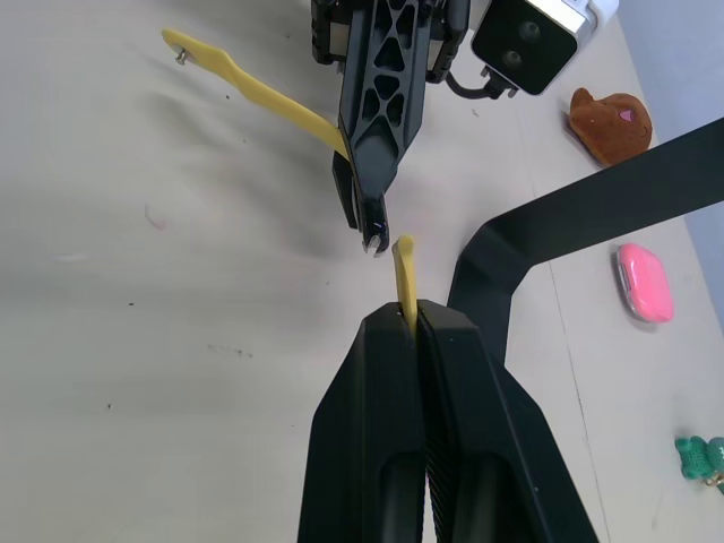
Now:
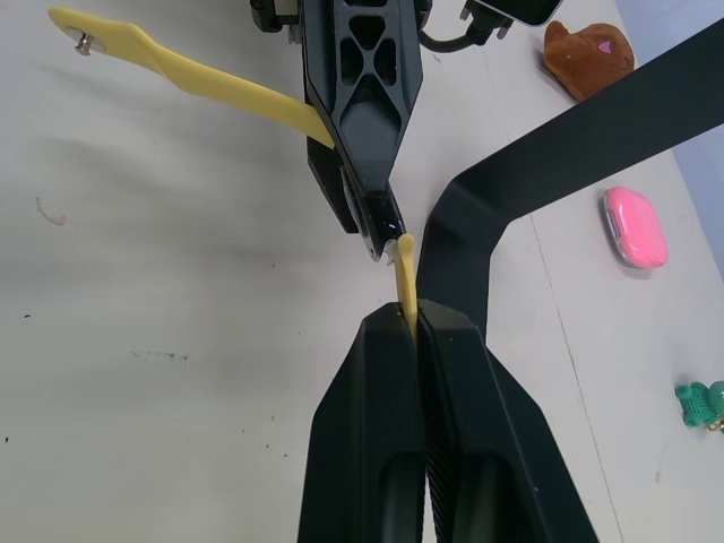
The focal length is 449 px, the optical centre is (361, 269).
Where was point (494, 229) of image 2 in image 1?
[518, 270]
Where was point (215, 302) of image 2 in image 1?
[277, 309]
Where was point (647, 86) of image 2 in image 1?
[666, 160]
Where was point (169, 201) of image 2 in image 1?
[246, 218]
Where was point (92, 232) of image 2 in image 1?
[185, 238]
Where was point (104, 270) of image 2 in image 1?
[192, 272]
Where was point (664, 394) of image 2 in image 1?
[664, 446]
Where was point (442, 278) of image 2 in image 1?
[468, 311]
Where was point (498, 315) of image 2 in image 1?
[515, 350]
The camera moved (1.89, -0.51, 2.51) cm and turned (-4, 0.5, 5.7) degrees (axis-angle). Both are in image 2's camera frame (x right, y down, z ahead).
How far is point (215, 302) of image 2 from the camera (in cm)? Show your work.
Match in image 1: (277, 309)
Lens distortion: small
Corrected for the turn = (277, 309) rotated by (4, -0.5, -5.7) degrees = (276, 286)
Shift in x = 276 − 215 = 61 px
Pixels from centre = 276 − 361 = -85 px
Depth = (focal length × move right − pixels from centre × move ahead) / shift = (449 × 1.89 − (-85) × 2.51) / 61 = (848.61 − (-213.35)) / 61 = 1061.96 / 61 = 17.4 cm
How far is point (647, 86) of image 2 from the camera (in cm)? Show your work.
Match in image 1: (666, 160)
Lens distortion: small
Corrected for the turn = (666, 160) rotated by (4, -0.5, -5.7) degrees = (653, 97)
Shift in y = 97 − 86 = 11 px
Pixels from centre = 97 − 269 = -172 px
Depth = (focal length × move down − pixels from centre × move ahead) / shift = (449 × (-0.51) − (-172) × 2.51) / 11 = (-228.99 − (-431.72)) / 11 = 202.73 / 11 = 18.4 cm
